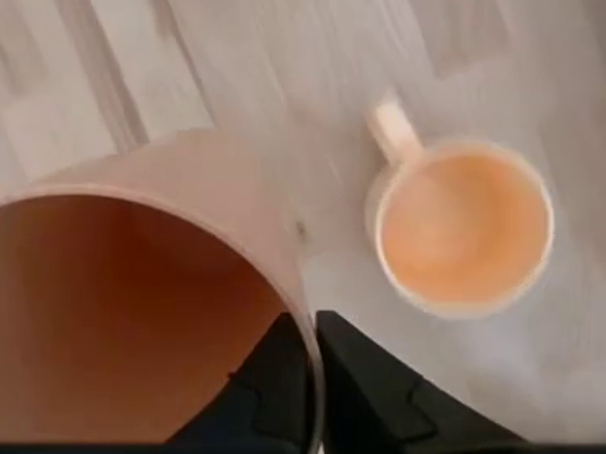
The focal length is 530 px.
Quick one: depth of the surface at (496,78) in millimeters?

342

How far is the surface at (538,376) to the orange cup at pixel (83,298) in millimeters?

328

What's the front-to-back distance from the surface at (28,331) to the orange cup at pixel (83,298), relative to the camera in millimeters?

25

Distance of the surface at (538,376) from the lens in millimeters?

373

